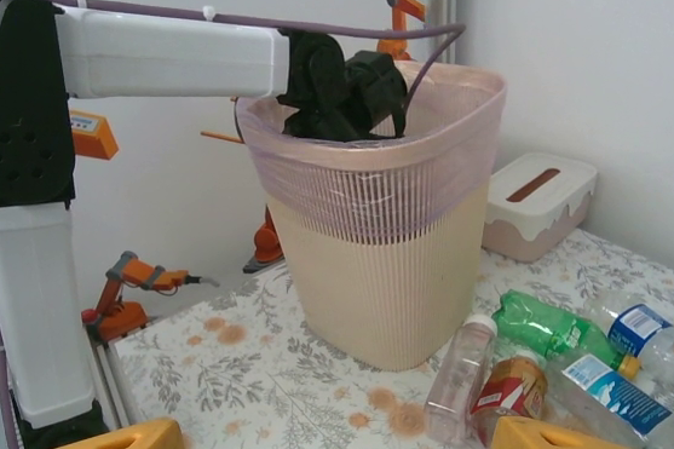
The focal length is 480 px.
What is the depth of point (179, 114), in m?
0.685
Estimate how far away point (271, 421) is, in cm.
55.4
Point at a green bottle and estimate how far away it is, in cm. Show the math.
Position in the image: (546, 328)
Endpoints: (560, 354), (577, 316)
Span in the image = √((577 - 560)² + (354 - 316)²) = 42 px
Actual span ≈ 4.9 cm
Depth = focal length × actual span / span in the image = 480 × 4.9 / 42 = 56.0 cm
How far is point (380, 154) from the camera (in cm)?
39.3
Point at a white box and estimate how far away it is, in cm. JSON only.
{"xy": [540, 202], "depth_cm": 69.4}
